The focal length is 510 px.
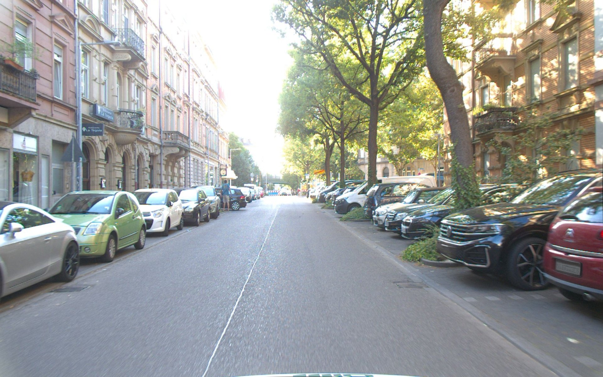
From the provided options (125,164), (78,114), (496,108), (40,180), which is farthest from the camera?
(125,164)

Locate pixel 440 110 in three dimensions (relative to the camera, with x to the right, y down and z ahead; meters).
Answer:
(11.03, -5.89, 41.62)

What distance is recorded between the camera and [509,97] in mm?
25175

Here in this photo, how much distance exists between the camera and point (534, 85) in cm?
2260

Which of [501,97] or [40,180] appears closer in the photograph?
[40,180]

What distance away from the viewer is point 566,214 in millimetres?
6244

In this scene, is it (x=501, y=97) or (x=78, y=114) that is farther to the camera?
(x=501, y=97)

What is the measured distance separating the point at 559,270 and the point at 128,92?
27538 mm

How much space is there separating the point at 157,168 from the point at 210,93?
24978mm

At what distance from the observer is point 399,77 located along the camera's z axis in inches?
778

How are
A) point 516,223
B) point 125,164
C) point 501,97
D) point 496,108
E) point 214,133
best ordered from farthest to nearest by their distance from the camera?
point 214,133
point 125,164
point 501,97
point 496,108
point 516,223

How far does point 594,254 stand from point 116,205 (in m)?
9.41

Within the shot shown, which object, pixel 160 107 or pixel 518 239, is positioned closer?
pixel 518 239

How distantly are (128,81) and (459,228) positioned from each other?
84.3ft

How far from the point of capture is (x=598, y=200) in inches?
230

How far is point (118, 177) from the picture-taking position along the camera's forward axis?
27140 mm

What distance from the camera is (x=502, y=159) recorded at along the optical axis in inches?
1014

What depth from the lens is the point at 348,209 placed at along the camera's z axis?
81.5 ft

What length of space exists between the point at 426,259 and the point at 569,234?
416 cm

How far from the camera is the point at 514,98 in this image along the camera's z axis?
24.3 meters

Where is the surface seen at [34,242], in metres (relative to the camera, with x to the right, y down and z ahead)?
(-3.91, 0.78, 7.30)

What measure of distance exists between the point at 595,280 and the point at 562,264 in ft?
1.45

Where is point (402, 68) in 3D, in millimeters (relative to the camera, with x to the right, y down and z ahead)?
(3714, -4319, 19633)
